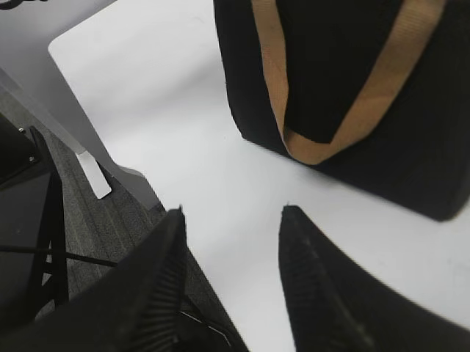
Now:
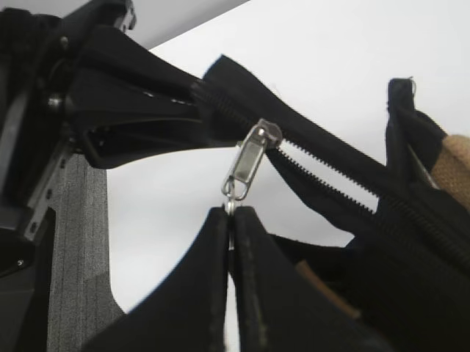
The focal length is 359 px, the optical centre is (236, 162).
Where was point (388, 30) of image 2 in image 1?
out of view
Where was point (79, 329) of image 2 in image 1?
out of view
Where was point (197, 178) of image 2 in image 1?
[166, 83]
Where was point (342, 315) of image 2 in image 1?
on the gripper
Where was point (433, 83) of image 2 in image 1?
out of view
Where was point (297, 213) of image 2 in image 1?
hidden
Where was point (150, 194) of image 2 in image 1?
[131, 104]
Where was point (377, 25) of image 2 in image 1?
out of view
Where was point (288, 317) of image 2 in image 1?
on the gripper
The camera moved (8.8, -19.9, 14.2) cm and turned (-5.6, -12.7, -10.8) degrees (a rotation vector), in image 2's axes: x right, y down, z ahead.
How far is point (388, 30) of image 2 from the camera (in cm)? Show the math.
Match in image 1: out of view, so can't triangulate
Depth ≈ 40.7 cm
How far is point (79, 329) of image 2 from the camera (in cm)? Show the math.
Match in image 1: out of view, so can't triangulate
Depth ≈ 147.9 cm
